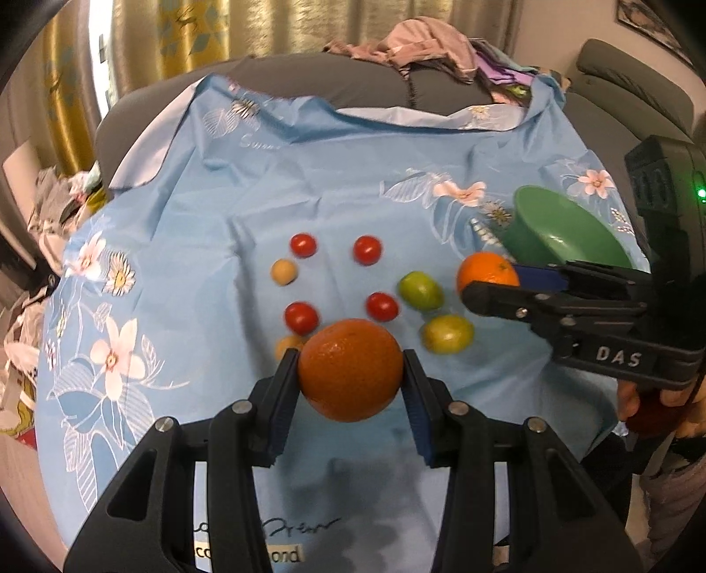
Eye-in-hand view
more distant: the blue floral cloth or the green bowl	the green bowl
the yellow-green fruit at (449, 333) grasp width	32 mm
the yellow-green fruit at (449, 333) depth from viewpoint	208 mm
